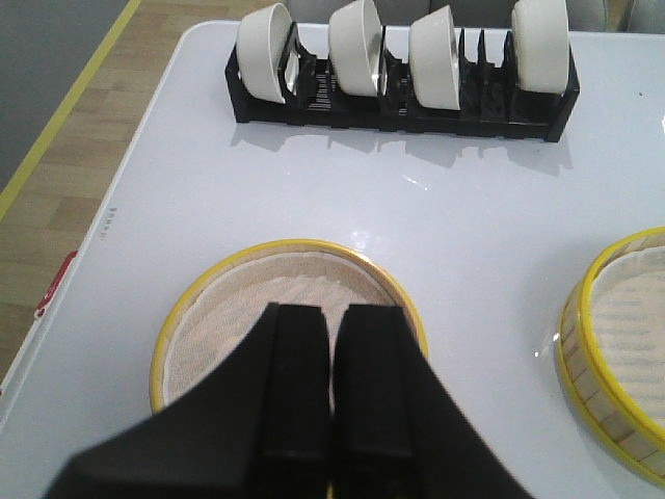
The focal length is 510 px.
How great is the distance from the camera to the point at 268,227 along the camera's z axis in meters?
0.561

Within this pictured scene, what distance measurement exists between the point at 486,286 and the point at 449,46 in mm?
257

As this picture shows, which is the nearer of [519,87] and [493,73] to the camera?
[519,87]

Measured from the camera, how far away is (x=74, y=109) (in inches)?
76.17

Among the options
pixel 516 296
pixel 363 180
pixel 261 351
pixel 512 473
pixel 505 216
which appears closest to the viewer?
pixel 261 351

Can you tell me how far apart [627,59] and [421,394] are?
776mm

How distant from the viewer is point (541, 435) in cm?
42.3

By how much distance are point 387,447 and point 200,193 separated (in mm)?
550

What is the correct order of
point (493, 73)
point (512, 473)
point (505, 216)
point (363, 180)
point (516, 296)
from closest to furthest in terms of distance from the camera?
point (512, 473) < point (516, 296) < point (505, 216) < point (363, 180) < point (493, 73)

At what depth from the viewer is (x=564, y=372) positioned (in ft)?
1.436

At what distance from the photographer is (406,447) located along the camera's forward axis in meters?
0.071

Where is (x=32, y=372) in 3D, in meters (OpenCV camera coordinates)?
(-0.277, 0.135, 0.474)

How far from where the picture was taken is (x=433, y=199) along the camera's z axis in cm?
57.6

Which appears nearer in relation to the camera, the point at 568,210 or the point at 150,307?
the point at 150,307

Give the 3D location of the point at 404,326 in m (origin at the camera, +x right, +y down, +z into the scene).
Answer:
(0.015, 0.021, 0.107)

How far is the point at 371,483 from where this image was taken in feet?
0.237

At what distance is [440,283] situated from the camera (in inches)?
20.14

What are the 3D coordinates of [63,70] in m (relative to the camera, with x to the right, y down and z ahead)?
(-1.016, -0.589, 1.938)

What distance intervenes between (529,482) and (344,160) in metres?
0.379

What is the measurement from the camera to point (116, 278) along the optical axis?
53.0cm

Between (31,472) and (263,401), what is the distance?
0.454 meters

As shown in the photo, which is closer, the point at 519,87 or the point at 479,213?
the point at 479,213

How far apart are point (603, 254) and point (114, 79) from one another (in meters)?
2.026
